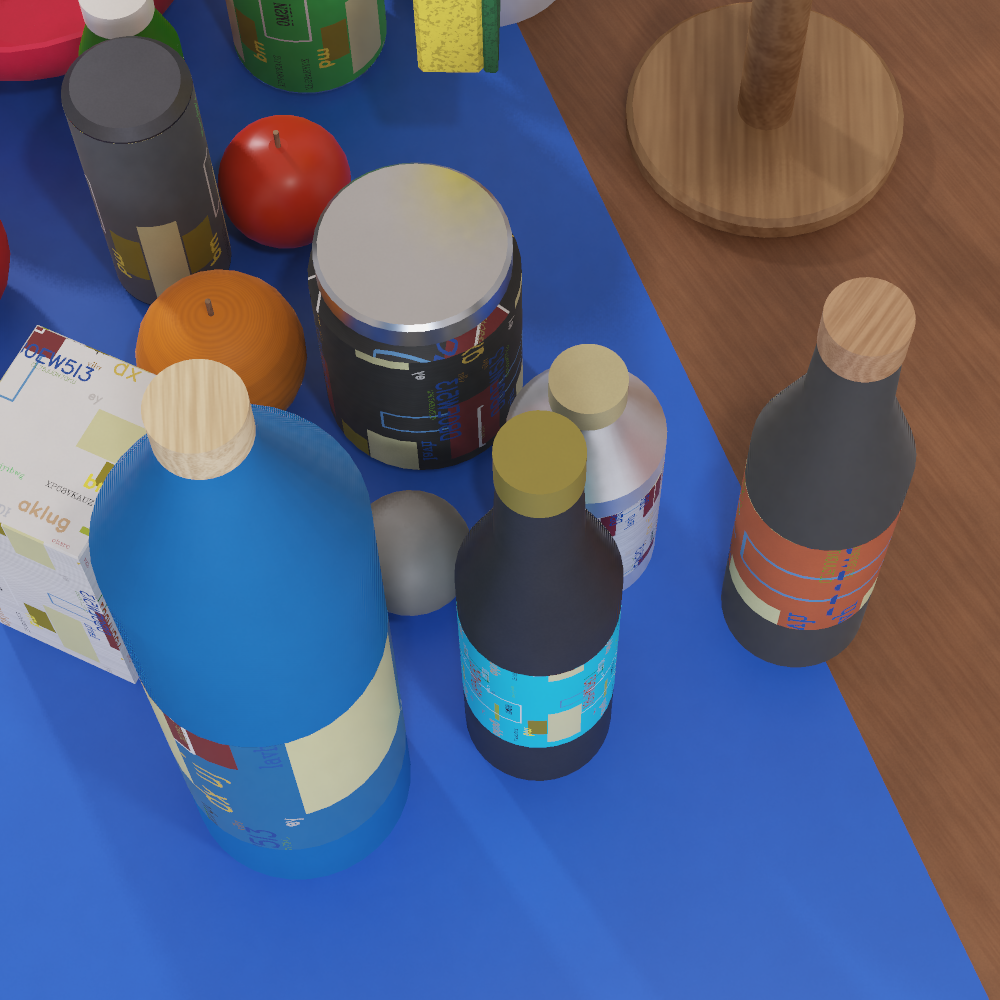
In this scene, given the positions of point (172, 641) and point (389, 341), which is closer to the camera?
point (172, 641)

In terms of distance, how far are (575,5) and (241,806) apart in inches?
18.20

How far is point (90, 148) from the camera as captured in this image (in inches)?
34.09

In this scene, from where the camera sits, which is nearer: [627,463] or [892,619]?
[627,463]

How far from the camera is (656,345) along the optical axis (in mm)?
961

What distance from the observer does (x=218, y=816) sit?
2.643ft

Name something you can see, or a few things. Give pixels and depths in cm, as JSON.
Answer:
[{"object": "ball", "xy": [417, 550], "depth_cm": 86.3}]

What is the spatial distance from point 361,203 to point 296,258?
5.30 inches

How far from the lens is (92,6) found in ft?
2.908

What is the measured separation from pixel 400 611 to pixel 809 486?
0.651 feet

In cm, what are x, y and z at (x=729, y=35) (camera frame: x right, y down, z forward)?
(10.9, -22.1, 102.0)

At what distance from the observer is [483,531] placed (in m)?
0.735

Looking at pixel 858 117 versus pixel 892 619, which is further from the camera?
pixel 858 117

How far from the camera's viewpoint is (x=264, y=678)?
0.663 metres

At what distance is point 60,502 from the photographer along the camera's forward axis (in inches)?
31.12

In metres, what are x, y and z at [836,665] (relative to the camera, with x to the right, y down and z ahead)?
(0.140, 0.069, 0.892)

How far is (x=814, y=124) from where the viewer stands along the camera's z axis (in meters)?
0.996

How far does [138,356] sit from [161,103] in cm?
11.1
